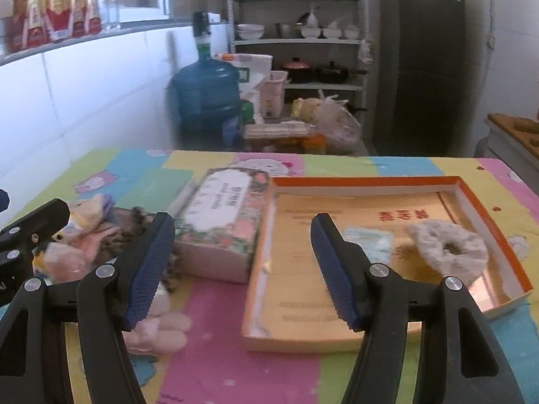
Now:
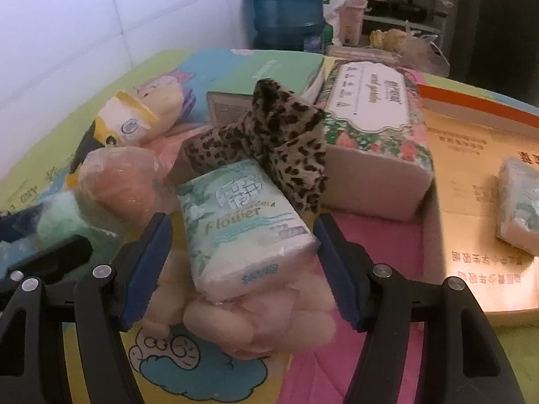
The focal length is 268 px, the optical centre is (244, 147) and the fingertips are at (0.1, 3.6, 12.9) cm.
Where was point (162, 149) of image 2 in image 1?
[90, 243]
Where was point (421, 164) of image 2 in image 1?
[234, 249]
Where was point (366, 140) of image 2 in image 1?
[199, 237]
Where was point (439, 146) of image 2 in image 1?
[290, 224]
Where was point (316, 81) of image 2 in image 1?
[182, 193]
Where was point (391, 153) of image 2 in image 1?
[213, 244]
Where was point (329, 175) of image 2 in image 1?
[182, 258]
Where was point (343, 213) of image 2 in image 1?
[205, 280]
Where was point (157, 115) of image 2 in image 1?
[86, 220]
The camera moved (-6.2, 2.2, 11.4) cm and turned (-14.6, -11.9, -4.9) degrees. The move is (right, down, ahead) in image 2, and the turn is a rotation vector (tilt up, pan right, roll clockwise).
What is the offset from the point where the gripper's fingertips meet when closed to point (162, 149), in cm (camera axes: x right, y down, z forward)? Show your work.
Match in image 1: (90, 243)
Lens distortion: too large to triangulate
Depth by eye ≈ 17.9 cm
Right of the camera ≈ -5.7 cm
Down from the camera ≈ 0.1 cm
Offset = (right, down, depth) − fingertips = (-5.7, 0.1, 17.9) − (0.1, 3.6, 12.9) = (-5.8, -3.5, 5.0) cm
If I closed now, would that point be between the fingertips? no
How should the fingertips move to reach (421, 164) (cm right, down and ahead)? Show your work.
Match in image 1: (234, 249)
Lens distortion: too large to triangulate
Depth by eye ≈ 12.2 cm
Right of the camera ≈ 9.6 cm
Down from the camera ≈ 0.9 cm
Offset = (right, down, depth) − fingertips = (9.6, 0.9, 12.2) − (0.1, 3.6, 12.9) = (9.5, -2.7, -0.7) cm
If I closed now, would that point be between the fingertips? no
